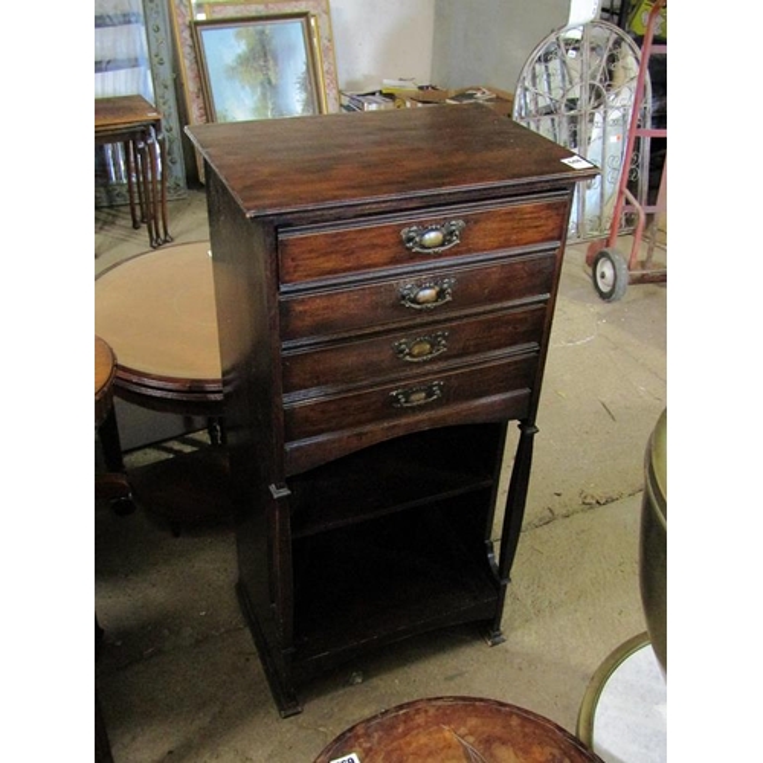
How long is the gold coloured metal object at x=432, y=237 at its longest point? Give it in cm.

9

How long is the top drawer at x=418, y=238 at its longest point? Give it in cm.

43

How long is the wooden panel at x=382, y=160 at its longest point? Give it in cm.

59

